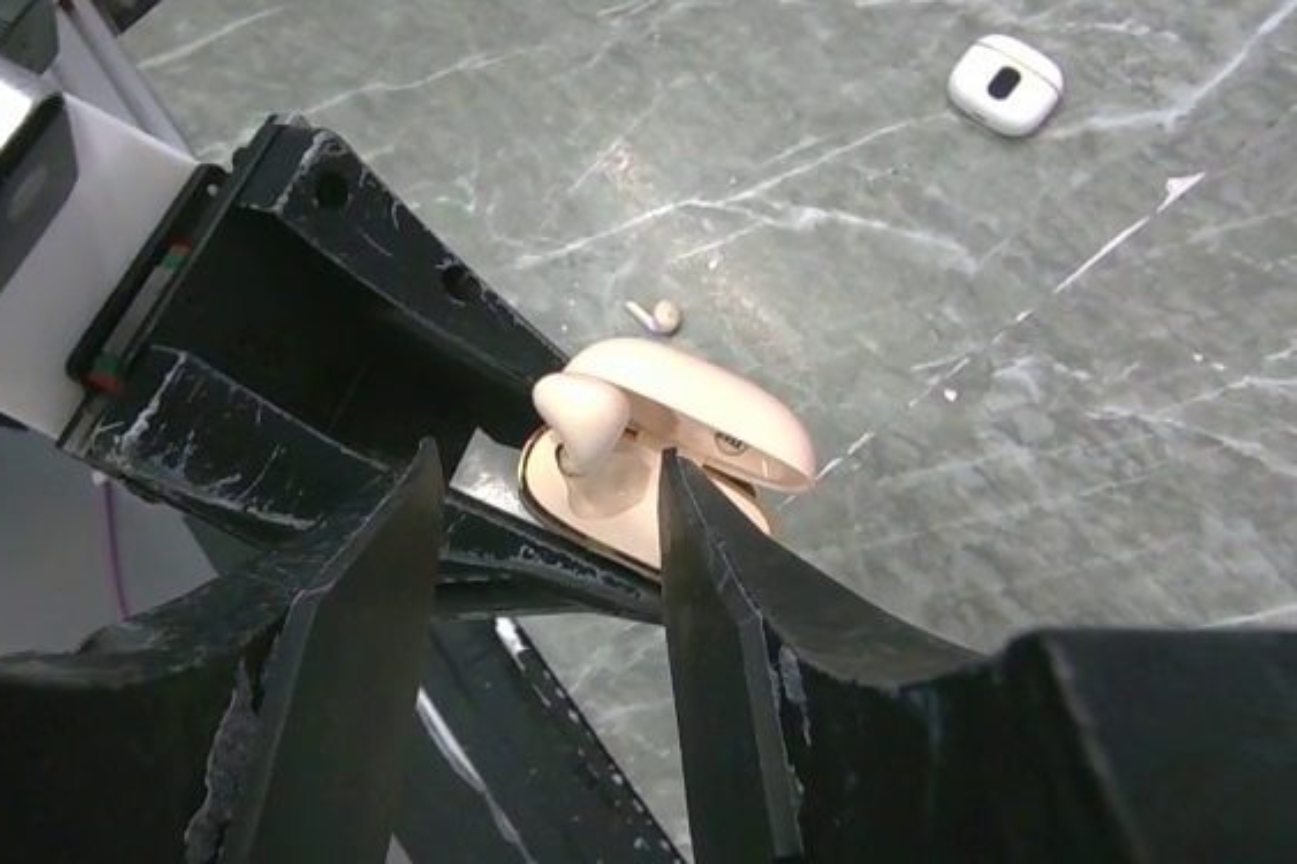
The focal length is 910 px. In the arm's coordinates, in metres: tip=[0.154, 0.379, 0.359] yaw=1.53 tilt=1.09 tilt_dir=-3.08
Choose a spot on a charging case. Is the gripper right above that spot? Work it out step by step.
Charging case: at (701, 411)
Going straight down, the gripper lands at: (581, 486)
Offset right in the picture ≈ 0.024 m
Offset up in the picture ≈ 0.013 m
Picture right, in the arm's axes = (cos(yaw), sin(yaw)) = (cos(1.53), sin(1.53)) = (0.041, 0.999)
Picture up, in the arm's axes = (-sin(yaw), cos(yaw)) = (-0.999, 0.041)
Move = offset right × picture right + offset up × picture up = 0.024 × (0.041, 0.999) + 0.013 × (-0.999, 0.041) = (-0.012, 0.025) m
New position = tip + move = (0.154, 0.379) + (-0.012, 0.025) = (0.142, 0.404) m
Distance to move = √((-0.012)² + 0.025²) = 0.028 m
Lined up (within 0.02 m)? 0.028 ≥ 0.02, so no
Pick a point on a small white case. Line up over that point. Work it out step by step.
Small white case: at (1007, 84)
Going straight down, the gripper lands at: (581, 486)
Offset right in the picture ≈ 0.170 m
Offset up in the picture ≈ 0.225 m
Picture right, in the arm's axes = (cos(yaw), sin(yaw)) = (cos(1.53), sin(1.53)) = (0.041, 0.999)
Picture up, in the arm's axes = (-sin(yaw), cos(yaw)) = (-0.999, 0.041)
Move = offset right × picture right + offset up × picture up = 0.170 × (0.041, 0.999) + 0.225 × (-0.999, 0.041) = (-0.218, 0.179) m
New position = tip + move = (0.154, 0.379) + (-0.218, 0.179) = (-0.064, 0.558) m
Distance to move = √((-0.218)² + 0.179²) = 0.282 m
Lined up to begin with (within 0.02 m)? 0.282 ≥ 0.02, so no
